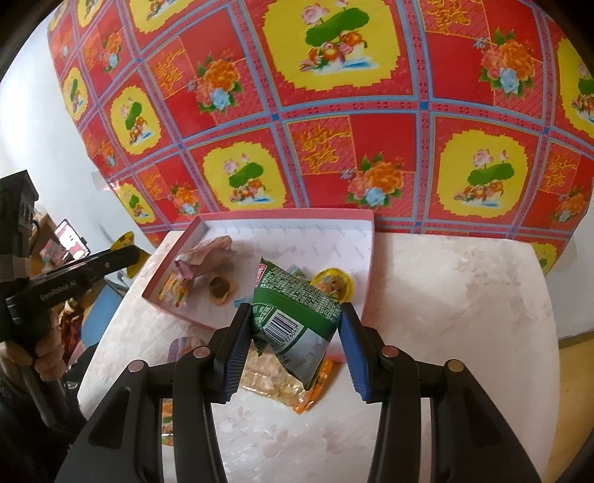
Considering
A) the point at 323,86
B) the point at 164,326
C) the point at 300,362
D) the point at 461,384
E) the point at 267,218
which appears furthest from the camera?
the point at 267,218

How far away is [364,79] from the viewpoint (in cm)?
15.4

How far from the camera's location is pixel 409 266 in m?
0.229

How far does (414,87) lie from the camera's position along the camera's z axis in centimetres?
14.3

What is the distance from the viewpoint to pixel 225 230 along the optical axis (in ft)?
1.170

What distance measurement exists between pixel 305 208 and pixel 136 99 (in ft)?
0.969

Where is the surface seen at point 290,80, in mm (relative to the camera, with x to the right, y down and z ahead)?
(-7, -159, 173)

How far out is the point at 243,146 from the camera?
0.801 feet

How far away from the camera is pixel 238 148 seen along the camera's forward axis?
249mm

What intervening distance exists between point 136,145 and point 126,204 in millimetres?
191

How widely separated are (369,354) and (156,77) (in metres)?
0.339

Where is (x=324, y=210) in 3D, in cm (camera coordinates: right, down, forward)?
(3.3, -4.8, 28.2)

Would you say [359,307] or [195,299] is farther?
[195,299]

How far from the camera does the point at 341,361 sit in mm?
172

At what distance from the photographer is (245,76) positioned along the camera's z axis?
17.6cm

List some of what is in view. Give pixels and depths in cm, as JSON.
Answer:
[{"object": "yellow-rimmed cup", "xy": [334, 284], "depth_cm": 19.5}, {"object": "brown round sweet", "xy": [219, 288], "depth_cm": 26.0}, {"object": "orange packet", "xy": [275, 383], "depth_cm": 16.3}, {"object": "green bag", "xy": [293, 316], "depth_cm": 10.5}, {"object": "small colourful packet", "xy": [175, 288], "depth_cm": 26.5}]

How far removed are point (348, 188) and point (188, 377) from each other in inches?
9.50

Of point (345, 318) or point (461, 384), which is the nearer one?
point (461, 384)
